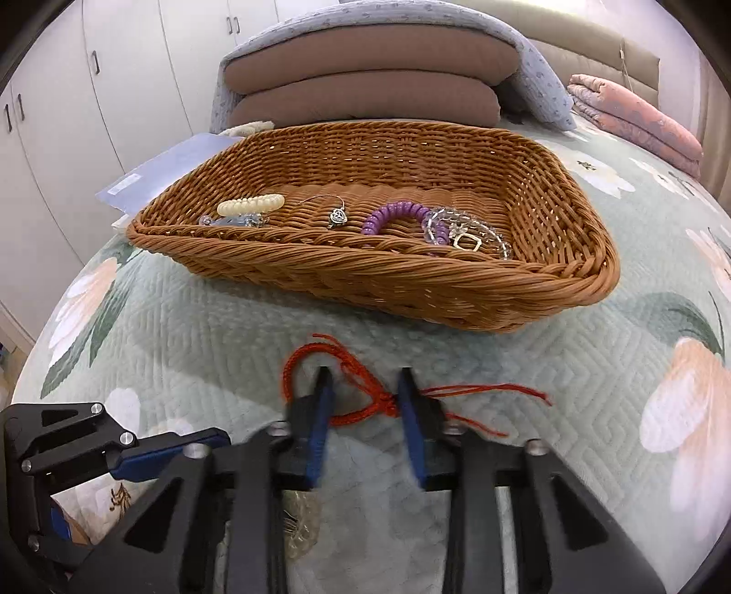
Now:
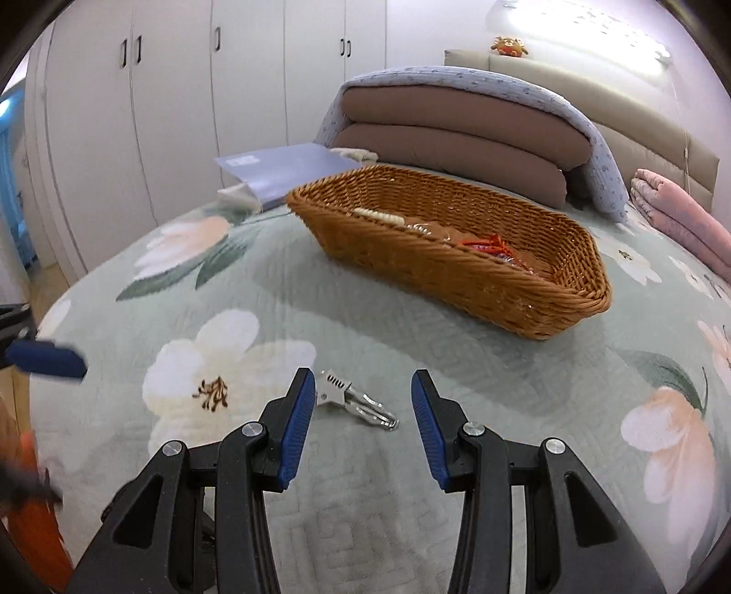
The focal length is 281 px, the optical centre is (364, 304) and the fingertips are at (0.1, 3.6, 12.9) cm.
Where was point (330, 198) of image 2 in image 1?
[190, 202]
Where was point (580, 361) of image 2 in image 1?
[572, 344]
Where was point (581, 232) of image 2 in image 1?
[536, 149]
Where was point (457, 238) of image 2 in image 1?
[363, 199]
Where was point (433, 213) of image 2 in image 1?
[330, 172]
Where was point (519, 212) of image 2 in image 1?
[442, 140]
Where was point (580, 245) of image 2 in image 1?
[538, 168]
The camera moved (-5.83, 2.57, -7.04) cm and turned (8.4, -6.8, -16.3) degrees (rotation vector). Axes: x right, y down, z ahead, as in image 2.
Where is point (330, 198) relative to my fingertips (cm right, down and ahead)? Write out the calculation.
In image 1: (190, 202)
Lens distortion: too large to triangulate
Depth ≈ 28.8 cm
Right of the camera ≈ -3.7 cm
Down from the camera ≈ -11.6 cm
Offset = (right, down, depth) − fingertips = (-3.7, -11.6, 28.8) − (0.1, 3.6, 12.9) = (-3.8, -15.2, 15.9) cm
Would the fingertips close on that exact spot? no
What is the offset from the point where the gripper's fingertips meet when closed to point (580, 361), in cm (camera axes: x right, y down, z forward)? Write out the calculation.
In image 1: (572, 344)
Lens distortion: large, but it has little effect on this depth
With the camera's turn undone = (572, 344) rotated by (-8.4, 6.8, 16.3) degrees = (612, 465)
Shift in y = 465 − 361 = 104 px
Pixels from centre = 465 − 304 = 161 px
Depth = (focal length × move down − pixels from centre × move ahead) / shift = (281 × 2.57 − 161 × (-7.04)) / 104 = (722.17 − (-1133.44)) / 104 = 1855.61 / 104 = 17.8 cm
Right of the camera ≈ 17.9 cm
Down from the camera ≈ 4.7 cm
Offset = (right, down, depth) − fingertips = (17.9, 4.7, 17.8) − (0.1, 3.6, 12.9) = (17.8, 1.1, 4.9) cm
Would the fingertips close on that exact spot? no
